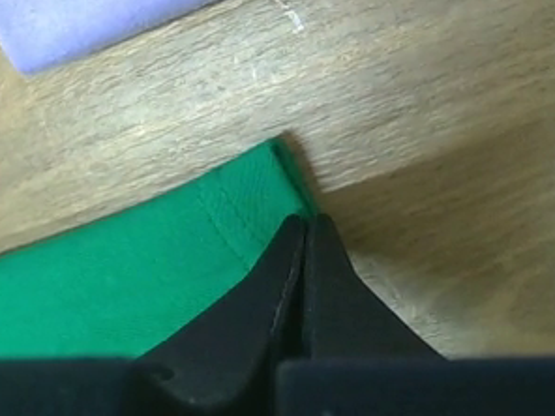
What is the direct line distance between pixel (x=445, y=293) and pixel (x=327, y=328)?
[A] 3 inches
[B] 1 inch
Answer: A
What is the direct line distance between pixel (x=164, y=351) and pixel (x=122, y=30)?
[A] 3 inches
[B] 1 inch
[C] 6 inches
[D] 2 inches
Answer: A
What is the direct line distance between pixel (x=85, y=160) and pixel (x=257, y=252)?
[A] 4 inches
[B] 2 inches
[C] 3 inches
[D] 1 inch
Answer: B
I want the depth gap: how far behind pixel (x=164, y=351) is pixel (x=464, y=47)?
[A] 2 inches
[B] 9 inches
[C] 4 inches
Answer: A
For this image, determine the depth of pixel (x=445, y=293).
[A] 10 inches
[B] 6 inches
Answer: B
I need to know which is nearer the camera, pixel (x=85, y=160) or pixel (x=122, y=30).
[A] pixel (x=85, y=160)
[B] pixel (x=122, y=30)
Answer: B
